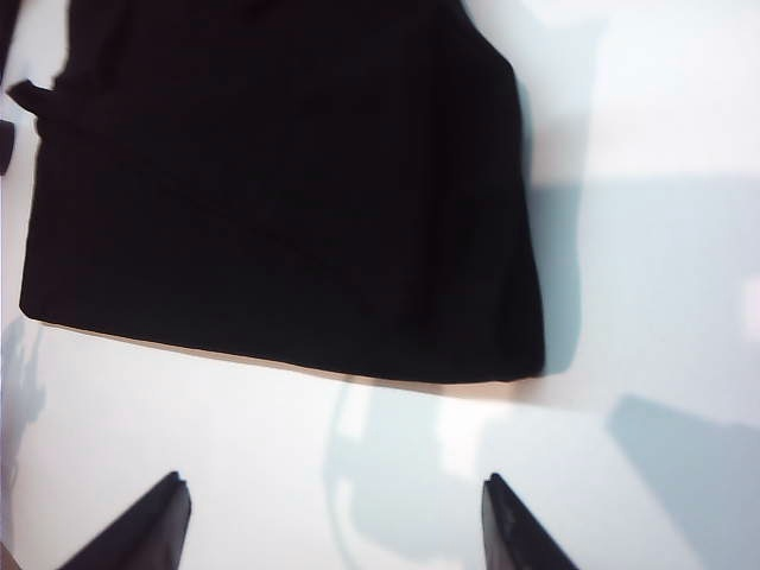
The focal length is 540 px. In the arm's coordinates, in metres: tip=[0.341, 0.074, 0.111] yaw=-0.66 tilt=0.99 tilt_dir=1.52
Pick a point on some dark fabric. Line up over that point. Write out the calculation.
Dark fabric: at (276, 181)
Spot straight below the gripper: (545, 458)
Gap right in the image ≈ -0.126 m
Gap up in the image ≈ 0.115 m
Image right, in the arm's axes = (cos(yaw), sin(yaw)) = (cos(-0.66), sin(-0.66)) = (0.790, -0.613)
Image up, in the arm's axes = (-sin(yaw), cos(yaw)) = (0.613, 0.790)
Move = gap right × image right + gap up × image up = -0.126 × (0.790, -0.613) + 0.115 × (0.613, 0.790) = (-0.029, 0.168) m
Goal = tip + move = (0.341, 0.074) + (-0.029, 0.168) = (0.312, 0.242) m
Length of the move = √((-0.029)² + 0.168²) = 0.170 m
Lined up to begin with (within 0.02 m)? 0.170 ≥ 0.02, so no
